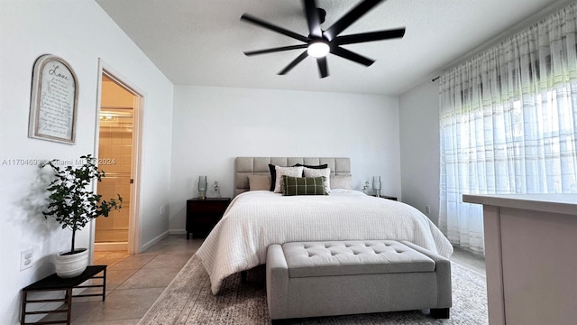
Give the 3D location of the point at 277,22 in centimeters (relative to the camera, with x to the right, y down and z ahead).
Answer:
(-12, -145, 250)

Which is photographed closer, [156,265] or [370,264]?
[370,264]

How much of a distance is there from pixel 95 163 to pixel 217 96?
251 cm

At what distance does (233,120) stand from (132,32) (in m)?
1.93

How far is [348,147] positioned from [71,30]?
4023 millimetres

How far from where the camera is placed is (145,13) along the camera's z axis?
7.75ft

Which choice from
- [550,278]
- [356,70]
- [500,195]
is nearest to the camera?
[550,278]

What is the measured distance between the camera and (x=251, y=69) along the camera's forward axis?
3.61 meters

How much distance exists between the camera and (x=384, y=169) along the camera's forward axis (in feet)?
15.5

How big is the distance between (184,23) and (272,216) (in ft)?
7.11

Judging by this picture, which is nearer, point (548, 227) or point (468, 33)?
point (548, 227)

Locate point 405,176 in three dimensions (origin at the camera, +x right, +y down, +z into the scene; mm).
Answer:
(2222, 266, 4602)

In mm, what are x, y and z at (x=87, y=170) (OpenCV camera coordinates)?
(-1532, 58, 1838)

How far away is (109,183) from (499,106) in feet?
17.3

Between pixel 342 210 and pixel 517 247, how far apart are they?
1582 mm

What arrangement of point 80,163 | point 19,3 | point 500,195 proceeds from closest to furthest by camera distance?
1. point 500,195
2. point 19,3
3. point 80,163

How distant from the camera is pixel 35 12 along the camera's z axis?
1629 mm

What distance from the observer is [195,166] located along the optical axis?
13.9 ft

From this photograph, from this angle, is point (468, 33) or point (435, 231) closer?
point (435, 231)

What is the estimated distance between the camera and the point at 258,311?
1.74 metres

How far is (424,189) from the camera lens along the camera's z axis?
4090 millimetres

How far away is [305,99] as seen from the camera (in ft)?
14.9

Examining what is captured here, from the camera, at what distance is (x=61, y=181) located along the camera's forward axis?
1.84m
